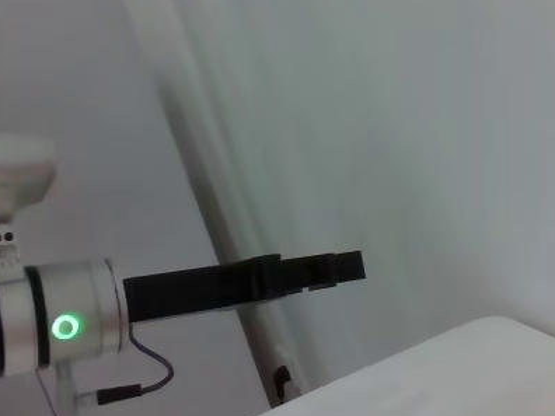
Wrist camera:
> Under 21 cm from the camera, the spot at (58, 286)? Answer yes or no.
no
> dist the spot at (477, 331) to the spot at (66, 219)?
I'd say 102.0 cm.
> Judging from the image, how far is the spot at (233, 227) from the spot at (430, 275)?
About 85.6 cm, straight-line.
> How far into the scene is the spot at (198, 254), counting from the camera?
I'd estimate 168.7 cm.
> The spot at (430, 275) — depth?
About 92.5 cm.
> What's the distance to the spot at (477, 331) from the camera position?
The depth is 78.4 cm.
